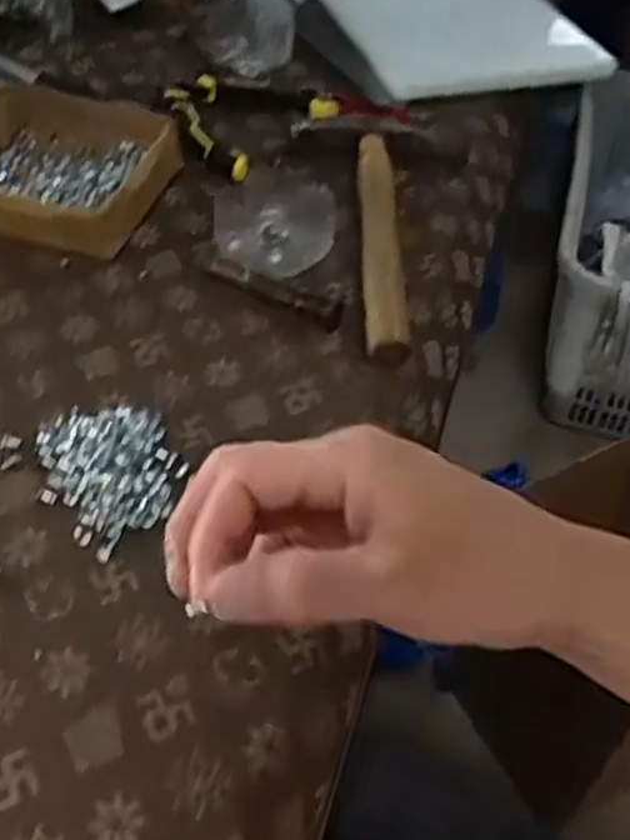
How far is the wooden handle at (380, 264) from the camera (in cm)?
60.4
